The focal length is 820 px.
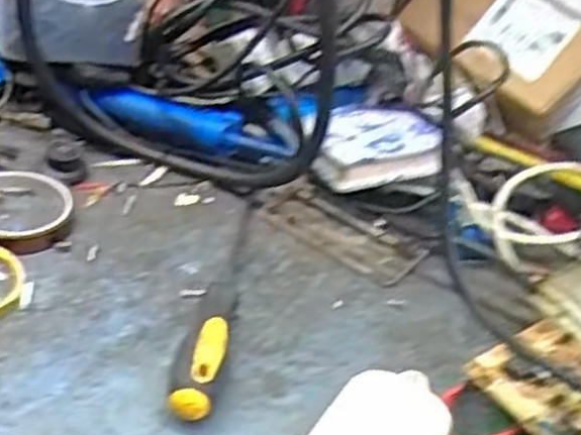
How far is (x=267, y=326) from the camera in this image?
1.827 feet

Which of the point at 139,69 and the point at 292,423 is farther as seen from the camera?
the point at 139,69

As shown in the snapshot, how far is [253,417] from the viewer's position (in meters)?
0.483

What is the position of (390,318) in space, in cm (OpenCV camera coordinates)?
(6.9, 7.1, 58.9)

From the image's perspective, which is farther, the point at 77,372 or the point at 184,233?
the point at 184,233

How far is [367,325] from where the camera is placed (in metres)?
0.576

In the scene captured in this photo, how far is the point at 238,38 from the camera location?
734 mm

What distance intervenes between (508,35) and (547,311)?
31.9 cm

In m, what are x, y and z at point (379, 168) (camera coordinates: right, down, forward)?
(0.068, -0.038, 0.645)

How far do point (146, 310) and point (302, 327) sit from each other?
108mm

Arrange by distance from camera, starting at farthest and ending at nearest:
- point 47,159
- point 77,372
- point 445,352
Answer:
point 47,159 → point 445,352 → point 77,372

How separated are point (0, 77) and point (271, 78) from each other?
266 millimetres

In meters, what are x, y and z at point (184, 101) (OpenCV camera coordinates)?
(-0.093, -0.102, 0.708)

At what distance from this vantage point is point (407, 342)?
57.1 centimetres

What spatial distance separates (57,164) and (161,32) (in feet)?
0.499

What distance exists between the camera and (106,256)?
588mm

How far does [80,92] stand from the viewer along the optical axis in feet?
2.205

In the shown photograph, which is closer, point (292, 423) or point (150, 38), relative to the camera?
point (292, 423)

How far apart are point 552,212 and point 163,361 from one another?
357mm

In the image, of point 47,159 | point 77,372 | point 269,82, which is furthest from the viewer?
point 269,82

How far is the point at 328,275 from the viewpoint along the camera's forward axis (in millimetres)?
616

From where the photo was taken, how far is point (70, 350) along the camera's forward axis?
1.645 ft

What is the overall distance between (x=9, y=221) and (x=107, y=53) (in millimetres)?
182
